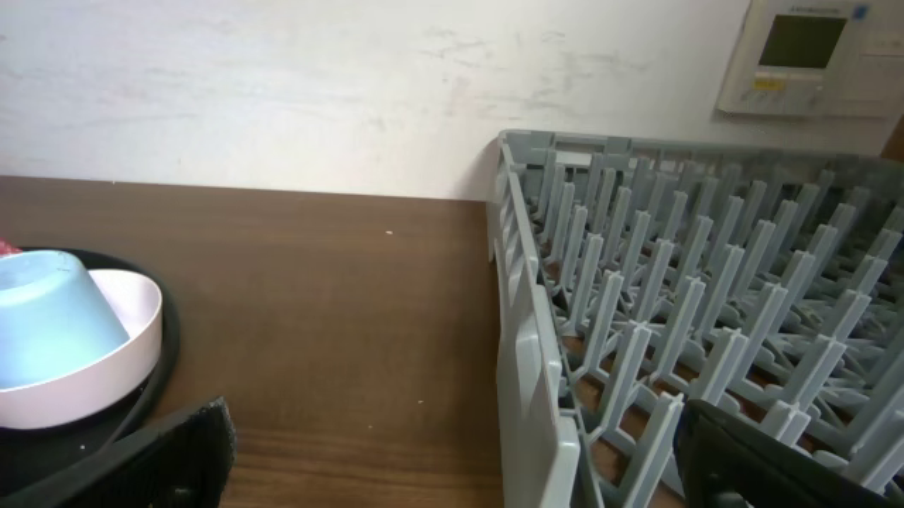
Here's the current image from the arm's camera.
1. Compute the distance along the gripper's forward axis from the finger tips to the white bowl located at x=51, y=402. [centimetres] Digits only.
12.7
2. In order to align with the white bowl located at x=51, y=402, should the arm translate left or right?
left
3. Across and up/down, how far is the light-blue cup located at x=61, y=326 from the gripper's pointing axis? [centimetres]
left: 22.6 and down: 7.8
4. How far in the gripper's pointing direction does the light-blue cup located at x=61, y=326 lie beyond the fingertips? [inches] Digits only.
5.9
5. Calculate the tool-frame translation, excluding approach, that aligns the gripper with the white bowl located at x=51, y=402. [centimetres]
left: 22.8 and down: 11.5
